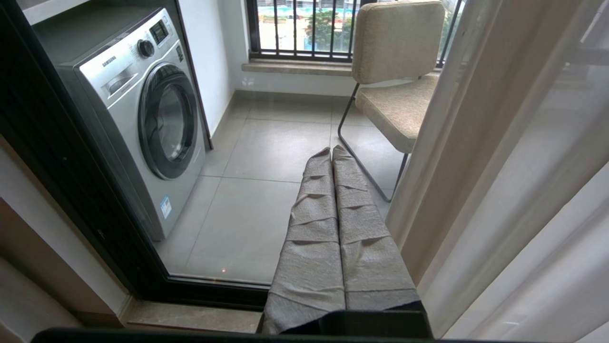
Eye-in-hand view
Prompt: The door sill at (210, 290) — depth? Give it in metres. Roughly is fine.
Response: 1.1

Prompt: The spot at pixel (331, 139) — depth? Give it in metres. Roughly is fine.
Response: 1.8

Prompt: The spot at pixel (175, 204) — depth? Give it in metres. Roughly is fine.
Response: 1.3

Prompt: The spot at pixel (305, 39) — depth? Give it in metres. Roughly is fine.
Response: 1.9

Prompt: The spot at pixel (100, 33) — depth? Give it in metres. Roughly is fine.
Response: 0.9

